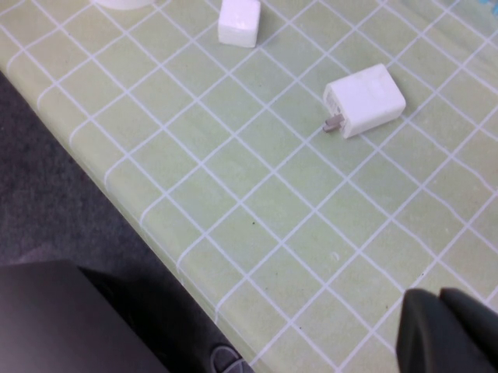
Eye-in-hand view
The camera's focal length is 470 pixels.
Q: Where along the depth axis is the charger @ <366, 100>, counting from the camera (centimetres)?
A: About 38.6 centimetres
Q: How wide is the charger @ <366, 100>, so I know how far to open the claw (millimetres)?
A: About 58 millimetres
